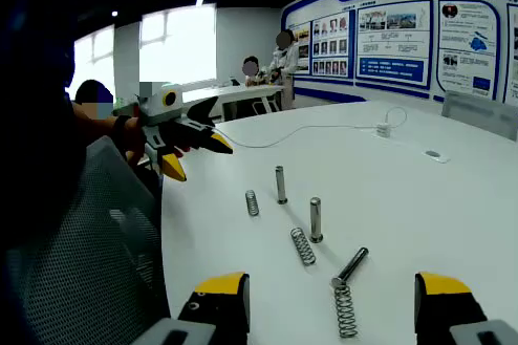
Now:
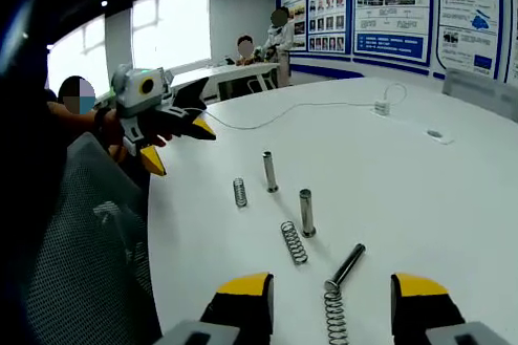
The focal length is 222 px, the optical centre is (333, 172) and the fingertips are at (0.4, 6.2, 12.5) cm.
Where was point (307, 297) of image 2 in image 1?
[317, 293]
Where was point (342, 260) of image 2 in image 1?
[347, 262]
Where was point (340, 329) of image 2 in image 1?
[348, 321]
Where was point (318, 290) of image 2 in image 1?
[326, 287]
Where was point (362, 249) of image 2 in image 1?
[365, 252]
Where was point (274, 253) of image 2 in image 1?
[284, 255]
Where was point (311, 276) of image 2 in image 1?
[319, 275]
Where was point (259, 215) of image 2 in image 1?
[270, 223]
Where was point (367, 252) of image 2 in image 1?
[369, 255]
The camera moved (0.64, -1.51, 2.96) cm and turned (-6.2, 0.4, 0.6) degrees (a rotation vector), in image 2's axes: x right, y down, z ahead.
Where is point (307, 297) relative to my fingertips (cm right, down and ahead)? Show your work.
Same point in image 1: (317, 293)
Lens distortion: noticeable, but triangulation still works here
Corrected for the turn = (317, 293) rotated by (6.2, -0.4, -0.6) degrees = (317, 264)
Shift in y = 264 − 297 = -33 px
Pixels from centre = 264 − 172 = 92 px
Depth = (focal length × move down − pixels from centre × move ahead) / shift = (222 × (-1.51) − 92 × 2.96) / (-33) = (-335.22 − 272.32) / (-33) = -607.54 / (-33) = 18.4 cm
Right of the camera ≈ -2.4 cm
Down from the camera ≈ 11.7 cm
From the fingertips = (right, down, depth) − fingertips = (-2.4, 11.7, 18.4) − (0.4, 6.2, 12.5) = (-2.8, 5.5, 5.9) cm
Is that point where the fingertips would close? no
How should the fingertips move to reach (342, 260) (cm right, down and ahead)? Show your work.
Same point in image 1: (347, 262)
Lens distortion: small
Corrected for the turn = (347, 262) rotated by (6.2, -0.4, -0.6) degrees = (346, 235)
Shift in y = 235 − 260 = -25 px
Pixels from centre = 235 − 172 = 63 px
Depth = (focal length × move down − pixels from centre × move ahead) / shift = (222 × (-1.51) − 63 × 2.96) / (-25) = (-335.22 − 186.48) / (-25) = -521.7 / (-25) = 20.9 cm
Right of the camera ≈ 0.9 cm
Down from the camera ≈ 8.7 cm
From the fingertips = (right, down, depth) − fingertips = (0.9, 8.7, 20.9) − (0.4, 6.2, 12.5) = (0.5, 2.5, 8.4) cm
Is that point where the fingertips would close? no
